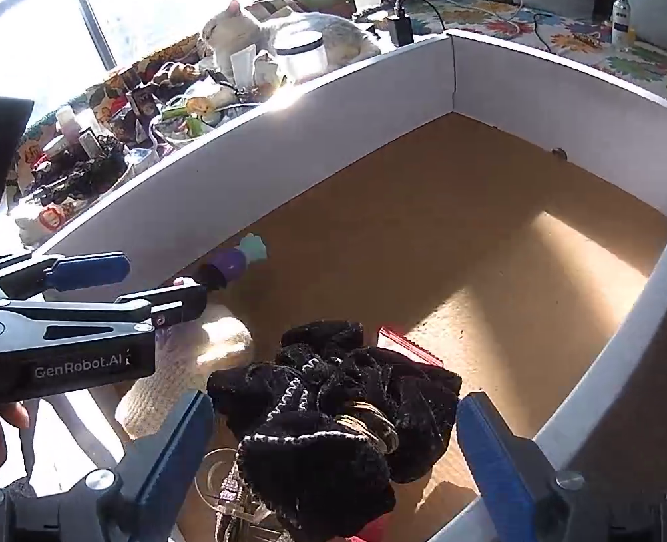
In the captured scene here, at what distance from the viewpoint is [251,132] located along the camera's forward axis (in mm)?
314

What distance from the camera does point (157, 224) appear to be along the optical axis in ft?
0.995

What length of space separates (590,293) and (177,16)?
308.7cm

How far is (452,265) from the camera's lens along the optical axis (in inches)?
11.42

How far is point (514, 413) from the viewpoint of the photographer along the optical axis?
0.685ft

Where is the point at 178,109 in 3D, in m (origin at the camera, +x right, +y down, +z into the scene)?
(-0.255, -0.270, 0.610)

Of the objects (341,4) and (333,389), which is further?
(341,4)

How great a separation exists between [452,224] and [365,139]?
0.135 meters

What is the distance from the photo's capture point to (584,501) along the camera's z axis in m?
0.060

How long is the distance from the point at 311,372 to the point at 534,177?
0.282 m

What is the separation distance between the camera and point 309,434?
136mm

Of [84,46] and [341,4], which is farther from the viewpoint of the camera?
[84,46]

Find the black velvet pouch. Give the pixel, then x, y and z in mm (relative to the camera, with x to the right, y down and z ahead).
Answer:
(331,459), at (-1, 64, 130)

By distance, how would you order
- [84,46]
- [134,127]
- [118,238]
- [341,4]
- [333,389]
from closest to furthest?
[333,389]
[118,238]
[134,127]
[341,4]
[84,46]

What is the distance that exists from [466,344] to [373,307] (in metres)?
0.068

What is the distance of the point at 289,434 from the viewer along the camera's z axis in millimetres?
137

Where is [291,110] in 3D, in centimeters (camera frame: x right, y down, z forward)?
(-3.5, -13.5, 32.4)

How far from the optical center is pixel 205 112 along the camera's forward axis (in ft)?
1.922
